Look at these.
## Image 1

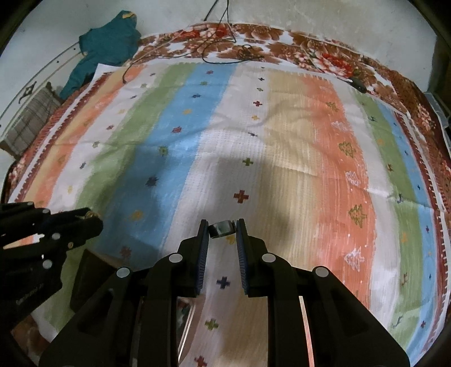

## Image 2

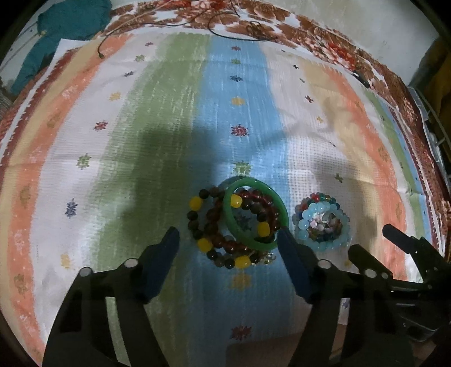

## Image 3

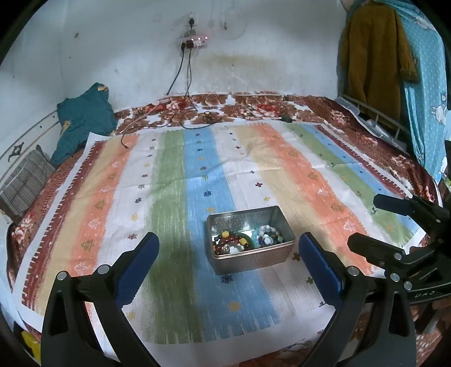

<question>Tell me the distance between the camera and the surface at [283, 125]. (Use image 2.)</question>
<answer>8.7 inches.</answer>
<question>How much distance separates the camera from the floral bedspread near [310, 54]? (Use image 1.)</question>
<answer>18.5 inches.</answer>
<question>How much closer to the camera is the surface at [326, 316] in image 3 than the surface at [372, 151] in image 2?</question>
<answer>2.5 inches.</answer>
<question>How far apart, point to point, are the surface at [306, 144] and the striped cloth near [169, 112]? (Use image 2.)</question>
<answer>7.3 inches.</answer>
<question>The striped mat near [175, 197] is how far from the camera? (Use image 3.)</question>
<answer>16.8 inches.</answer>
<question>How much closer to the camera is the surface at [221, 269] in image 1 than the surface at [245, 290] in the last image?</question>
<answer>2.5 inches.</answer>
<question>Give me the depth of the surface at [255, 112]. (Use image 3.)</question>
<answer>36.2 inches.</answer>
